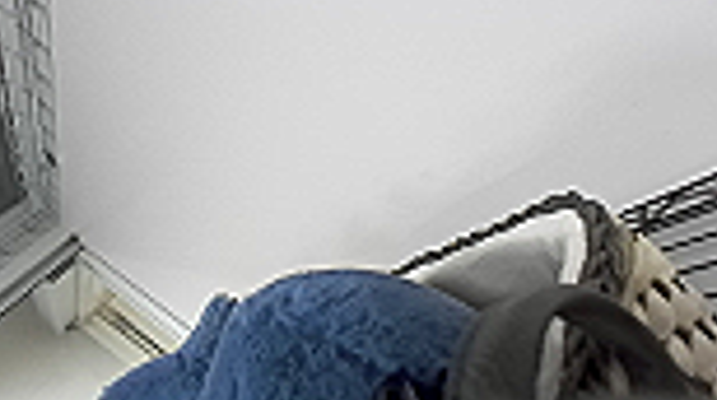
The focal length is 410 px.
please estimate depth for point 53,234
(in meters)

Estimated at 1.306 meters.

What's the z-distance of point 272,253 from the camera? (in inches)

About 34.8 inches.

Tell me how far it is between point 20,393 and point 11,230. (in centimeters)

Around 139.6 centimeters, point to point.

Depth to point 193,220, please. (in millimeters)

It's roughly 941 millimeters from the lens.

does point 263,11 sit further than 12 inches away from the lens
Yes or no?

Yes

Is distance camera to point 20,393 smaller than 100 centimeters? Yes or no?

No

